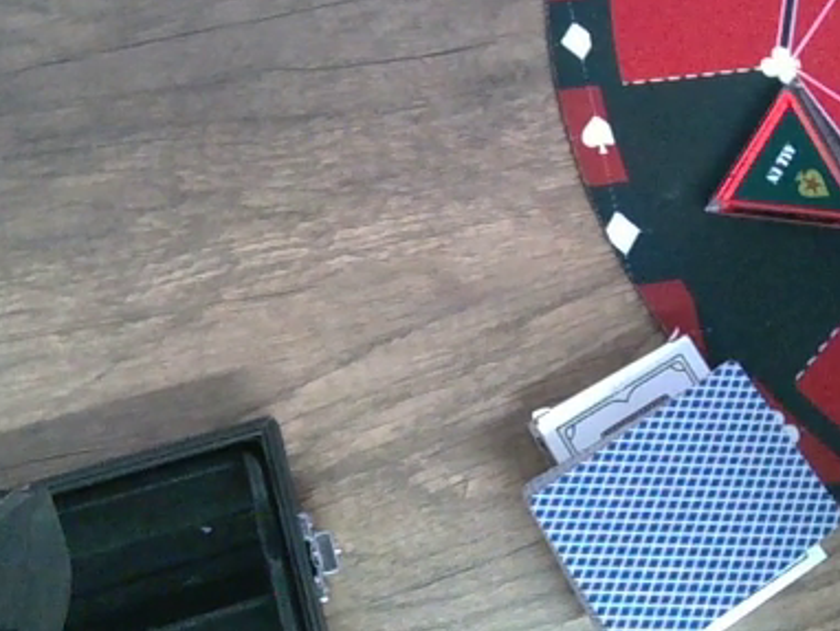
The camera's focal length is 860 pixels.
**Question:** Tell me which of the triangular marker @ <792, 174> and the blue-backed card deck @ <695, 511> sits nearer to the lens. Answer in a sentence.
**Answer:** Weighing the triangular marker @ <792, 174> against the blue-backed card deck @ <695, 511> for camera distance, the nearer is the blue-backed card deck.

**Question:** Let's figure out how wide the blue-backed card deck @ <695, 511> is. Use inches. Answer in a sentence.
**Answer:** The estimated width of the blue-backed card deck @ <695, 511> is 3.4in.

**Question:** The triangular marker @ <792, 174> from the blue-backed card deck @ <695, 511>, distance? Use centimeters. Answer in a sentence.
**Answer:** From the triangular marker @ <792, 174> to the blue-backed card deck @ <695, 511> it is 14.5cm.

